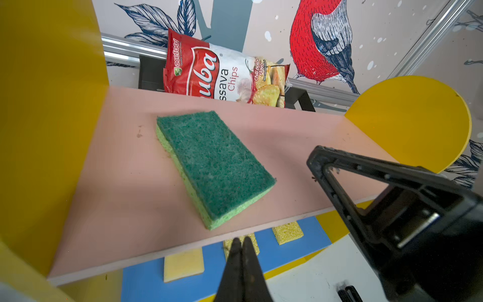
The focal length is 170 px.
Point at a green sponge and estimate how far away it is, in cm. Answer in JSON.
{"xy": [227, 180], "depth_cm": 14.8}
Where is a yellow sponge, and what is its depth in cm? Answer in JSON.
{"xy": [183, 264], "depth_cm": 31.6}
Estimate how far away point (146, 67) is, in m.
0.305
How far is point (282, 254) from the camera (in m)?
0.408
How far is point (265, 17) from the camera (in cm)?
38.3
